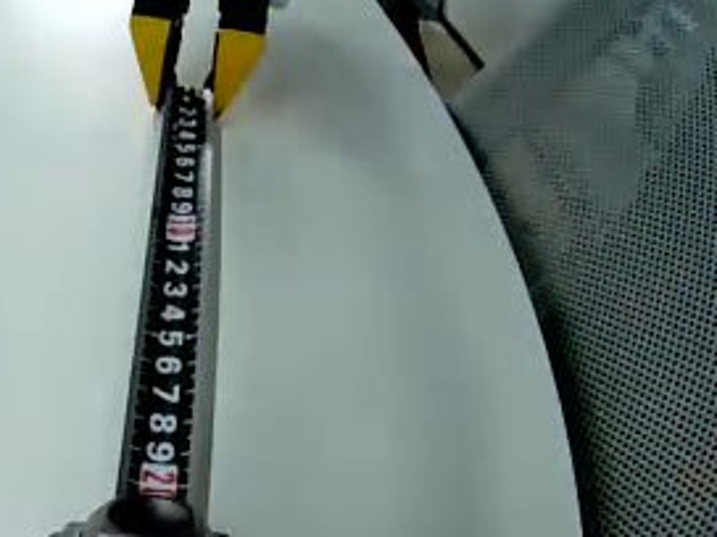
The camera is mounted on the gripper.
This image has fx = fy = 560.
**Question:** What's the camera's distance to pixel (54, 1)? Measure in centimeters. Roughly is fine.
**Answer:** Around 33 centimeters.

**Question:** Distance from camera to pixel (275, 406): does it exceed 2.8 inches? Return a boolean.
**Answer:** True

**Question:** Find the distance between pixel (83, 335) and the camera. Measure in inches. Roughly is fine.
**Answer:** It's 7 inches away.

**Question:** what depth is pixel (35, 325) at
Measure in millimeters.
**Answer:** That's 165 millimeters.

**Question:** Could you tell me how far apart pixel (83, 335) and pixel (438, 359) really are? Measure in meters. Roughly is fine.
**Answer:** About 0.13 meters, straight-line.

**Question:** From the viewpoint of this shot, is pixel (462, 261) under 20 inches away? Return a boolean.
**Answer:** True

